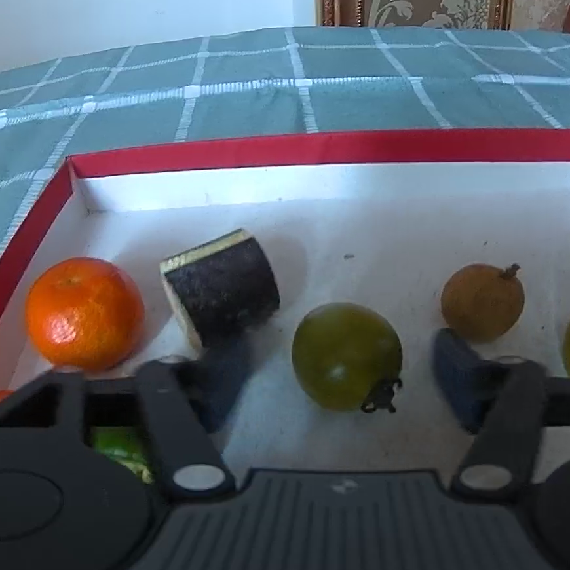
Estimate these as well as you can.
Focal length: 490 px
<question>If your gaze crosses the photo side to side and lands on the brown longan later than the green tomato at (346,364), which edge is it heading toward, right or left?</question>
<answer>Right.</answer>
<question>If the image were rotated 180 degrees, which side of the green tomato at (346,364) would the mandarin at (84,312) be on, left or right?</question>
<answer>Right.</answer>
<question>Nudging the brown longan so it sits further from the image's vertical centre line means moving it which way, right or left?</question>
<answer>Right.</answer>
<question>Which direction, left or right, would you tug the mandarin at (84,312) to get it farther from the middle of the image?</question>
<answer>Left.</answer>
